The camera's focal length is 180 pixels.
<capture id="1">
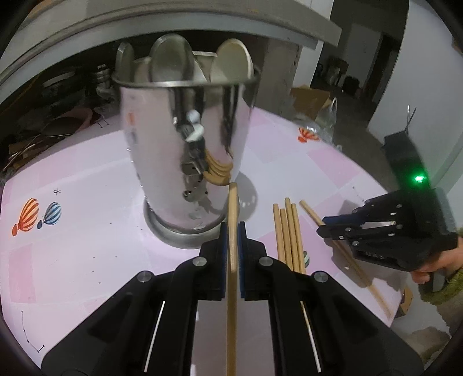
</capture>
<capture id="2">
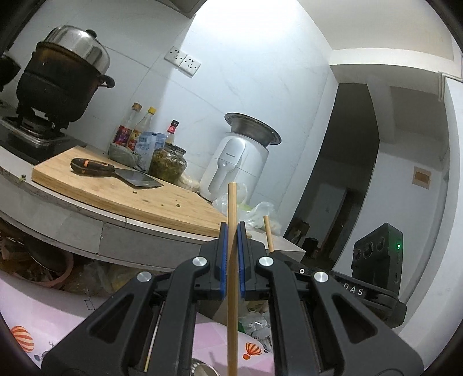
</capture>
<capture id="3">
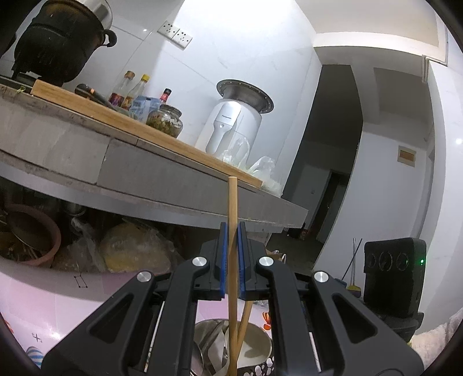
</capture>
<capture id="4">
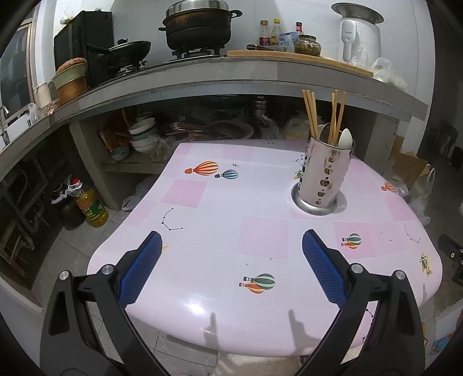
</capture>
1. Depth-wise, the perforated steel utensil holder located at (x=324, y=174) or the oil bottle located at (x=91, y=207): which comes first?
The perforated steel utensil holder.
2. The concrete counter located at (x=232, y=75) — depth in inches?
16.4 inches.
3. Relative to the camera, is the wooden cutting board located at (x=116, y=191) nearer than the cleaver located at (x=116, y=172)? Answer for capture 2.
Yes.
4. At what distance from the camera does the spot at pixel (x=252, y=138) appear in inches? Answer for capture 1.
13.2 inches.
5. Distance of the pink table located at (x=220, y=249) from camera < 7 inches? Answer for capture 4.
No.
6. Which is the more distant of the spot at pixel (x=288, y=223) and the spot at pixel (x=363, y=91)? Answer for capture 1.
The spot at pixel (x=363, y=91).
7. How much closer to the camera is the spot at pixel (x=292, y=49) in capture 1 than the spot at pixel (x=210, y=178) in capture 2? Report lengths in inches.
13.4 inches.
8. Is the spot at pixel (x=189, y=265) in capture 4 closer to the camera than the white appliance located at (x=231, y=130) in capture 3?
Yes.
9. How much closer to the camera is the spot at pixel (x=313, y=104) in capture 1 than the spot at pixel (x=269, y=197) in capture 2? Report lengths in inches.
13.7 inches.
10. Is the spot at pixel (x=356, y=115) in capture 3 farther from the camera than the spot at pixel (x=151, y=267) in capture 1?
Yes.
